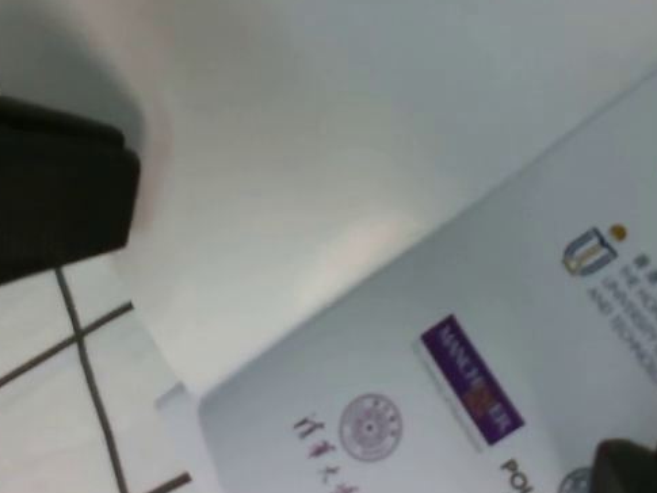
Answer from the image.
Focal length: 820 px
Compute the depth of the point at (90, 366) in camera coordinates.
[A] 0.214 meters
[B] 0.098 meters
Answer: A
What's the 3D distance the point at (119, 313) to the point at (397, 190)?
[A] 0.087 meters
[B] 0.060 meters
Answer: A
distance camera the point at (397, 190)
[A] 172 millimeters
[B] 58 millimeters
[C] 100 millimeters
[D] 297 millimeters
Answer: A
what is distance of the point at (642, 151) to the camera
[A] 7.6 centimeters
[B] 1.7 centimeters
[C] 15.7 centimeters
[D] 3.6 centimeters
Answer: C
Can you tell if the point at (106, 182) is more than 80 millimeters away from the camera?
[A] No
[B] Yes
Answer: B
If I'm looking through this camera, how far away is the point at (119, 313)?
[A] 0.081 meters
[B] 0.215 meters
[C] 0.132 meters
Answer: B
